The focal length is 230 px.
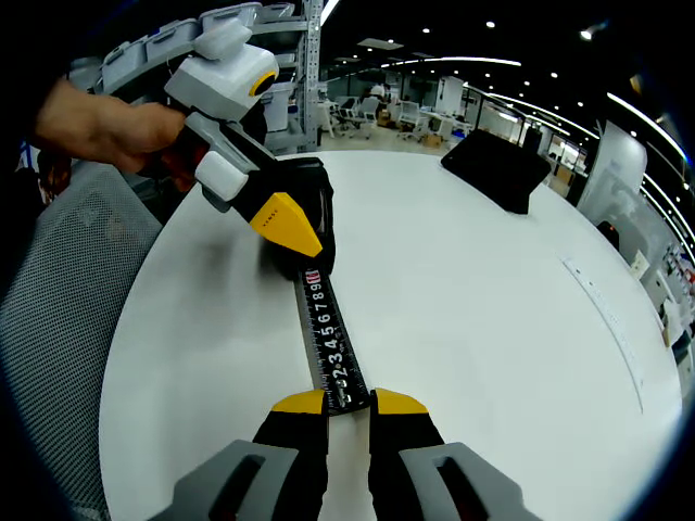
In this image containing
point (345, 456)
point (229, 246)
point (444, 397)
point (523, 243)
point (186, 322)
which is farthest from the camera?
point (523, 243)

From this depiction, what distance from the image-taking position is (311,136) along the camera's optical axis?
0.85 metres

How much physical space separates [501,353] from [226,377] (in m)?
0.21

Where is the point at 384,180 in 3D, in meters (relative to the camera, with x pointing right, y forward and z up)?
(0.058, 0.362, 0.160)

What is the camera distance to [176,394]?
0.362ft

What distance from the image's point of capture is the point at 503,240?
26.3cm

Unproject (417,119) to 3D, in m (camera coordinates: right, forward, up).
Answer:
(1.307, 3.597, 3.030)

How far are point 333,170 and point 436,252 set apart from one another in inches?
10.21

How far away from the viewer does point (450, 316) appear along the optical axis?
174 millimetres

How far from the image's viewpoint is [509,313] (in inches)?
6.96

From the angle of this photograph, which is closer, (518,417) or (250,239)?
(518,417)

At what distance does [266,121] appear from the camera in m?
0.85

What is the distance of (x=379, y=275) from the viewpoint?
0.20m

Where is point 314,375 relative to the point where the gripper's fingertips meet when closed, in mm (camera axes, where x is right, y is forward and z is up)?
(-27, 11, -2)

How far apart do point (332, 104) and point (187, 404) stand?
4.77 m

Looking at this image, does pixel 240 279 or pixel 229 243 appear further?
pixel 229 243

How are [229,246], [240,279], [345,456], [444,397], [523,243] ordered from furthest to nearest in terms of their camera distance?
[523,243] → [229,246] → [240,279] → [444,397] → [345,456]

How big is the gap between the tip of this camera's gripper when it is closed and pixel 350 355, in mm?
17

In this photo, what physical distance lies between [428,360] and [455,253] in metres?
0.13

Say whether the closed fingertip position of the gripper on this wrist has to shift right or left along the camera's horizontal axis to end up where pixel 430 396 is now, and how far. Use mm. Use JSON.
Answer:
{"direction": "right", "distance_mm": 48}

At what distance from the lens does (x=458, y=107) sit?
12.765 feet

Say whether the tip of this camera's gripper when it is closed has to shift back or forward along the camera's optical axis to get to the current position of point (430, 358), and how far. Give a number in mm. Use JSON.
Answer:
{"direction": "forward", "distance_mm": 22}

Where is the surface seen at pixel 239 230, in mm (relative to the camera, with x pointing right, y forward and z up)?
(-131, 247, 53)

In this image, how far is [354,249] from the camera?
227 millimetres

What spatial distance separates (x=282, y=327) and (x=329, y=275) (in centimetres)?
5.9

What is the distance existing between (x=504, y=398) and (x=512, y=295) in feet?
0.37
